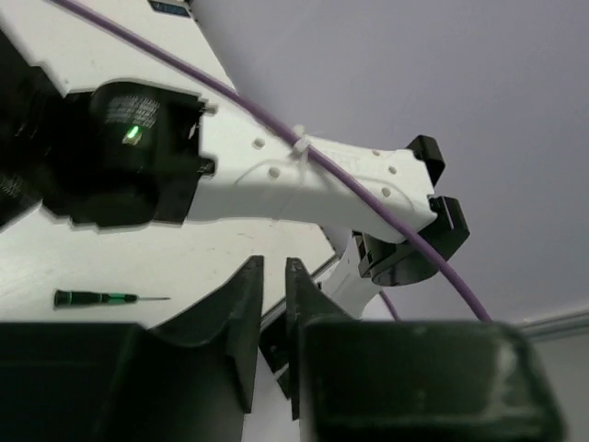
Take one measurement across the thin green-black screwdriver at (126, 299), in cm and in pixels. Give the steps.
Actual size ≈ 14.9 cm
Opposite edges: (53, 299), (169, 299)
Apparent size = 169 − 53 = 116 px
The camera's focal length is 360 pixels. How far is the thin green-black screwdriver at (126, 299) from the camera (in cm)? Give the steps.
Distance from the camera = focal length × actual size / apparent size = 360 × 14.9 / 116 = 46.2 cm
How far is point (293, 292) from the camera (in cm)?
10.2
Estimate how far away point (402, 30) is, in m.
0.69
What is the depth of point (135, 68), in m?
0.67
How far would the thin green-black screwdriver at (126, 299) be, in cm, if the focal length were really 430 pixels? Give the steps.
Distance from the camera = focal length × actual size / apparent size = 430 × 14.9 / 116 = 55.2 cm
